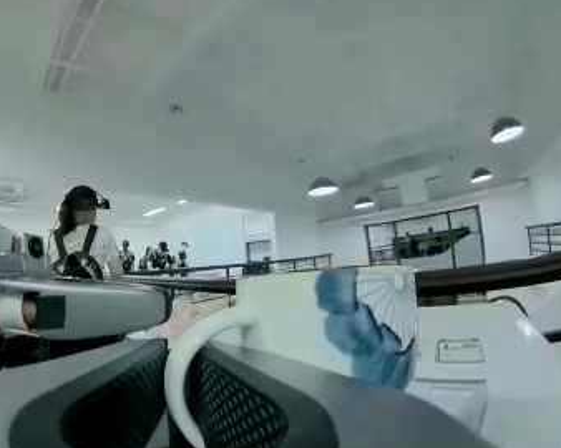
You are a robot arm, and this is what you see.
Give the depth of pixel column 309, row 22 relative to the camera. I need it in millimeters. Roughly 2702 millimeters.
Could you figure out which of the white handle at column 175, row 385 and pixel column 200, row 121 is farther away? Pixel column 200, row 121 is further.
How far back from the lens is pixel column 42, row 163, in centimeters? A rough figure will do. Around 217 centimeters.
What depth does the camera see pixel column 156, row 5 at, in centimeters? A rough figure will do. It's about 186 centimeters away.
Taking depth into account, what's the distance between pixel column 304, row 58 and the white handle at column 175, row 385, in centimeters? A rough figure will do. Close to 402 centimeters.
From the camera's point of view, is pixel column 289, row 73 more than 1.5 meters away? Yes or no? yes
